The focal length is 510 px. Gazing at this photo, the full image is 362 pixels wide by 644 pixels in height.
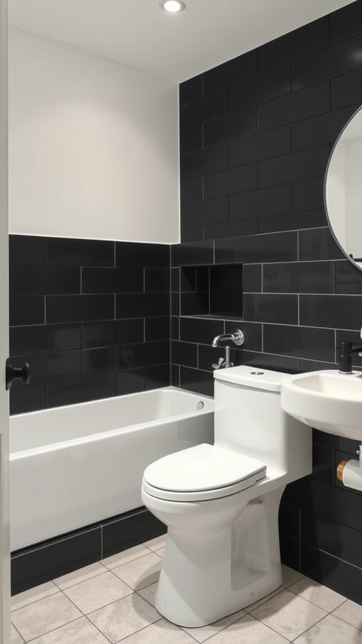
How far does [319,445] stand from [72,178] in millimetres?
1929

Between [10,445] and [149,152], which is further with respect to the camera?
[149,152]

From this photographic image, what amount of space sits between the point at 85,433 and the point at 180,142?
1.92 meters

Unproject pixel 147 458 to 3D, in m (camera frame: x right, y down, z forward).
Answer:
(-0.17, 0.69, 2.60)

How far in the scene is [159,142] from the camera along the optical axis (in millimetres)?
3250

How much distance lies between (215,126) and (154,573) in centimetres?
243

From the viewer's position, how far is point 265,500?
90.0 inches

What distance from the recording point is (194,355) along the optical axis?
10.6 feet

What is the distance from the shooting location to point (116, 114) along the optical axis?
9.97 ft

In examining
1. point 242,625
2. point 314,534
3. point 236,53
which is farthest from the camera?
point 236,53

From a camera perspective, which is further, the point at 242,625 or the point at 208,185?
the point at 208,185

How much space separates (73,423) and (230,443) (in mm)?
978

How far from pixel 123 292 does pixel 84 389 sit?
24.7 inches

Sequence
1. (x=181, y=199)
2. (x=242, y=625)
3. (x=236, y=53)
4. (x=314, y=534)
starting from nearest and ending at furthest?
(x=242, y=625) → (x=314, y=534) → (x=236, y=53) → (x=181, y=199)

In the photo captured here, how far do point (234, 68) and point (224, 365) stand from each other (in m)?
1.67

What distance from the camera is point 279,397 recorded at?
2.23 meters

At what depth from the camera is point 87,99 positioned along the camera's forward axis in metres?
2.91

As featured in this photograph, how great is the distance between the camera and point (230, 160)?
2.93 m

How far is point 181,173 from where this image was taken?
333cm

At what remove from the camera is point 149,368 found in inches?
130

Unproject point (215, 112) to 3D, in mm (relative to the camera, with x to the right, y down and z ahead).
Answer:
(202, -1233, 3018)

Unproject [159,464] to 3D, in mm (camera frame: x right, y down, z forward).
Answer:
(-88, 594, 2133)

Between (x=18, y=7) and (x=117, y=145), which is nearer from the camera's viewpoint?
(x=18, y=7)
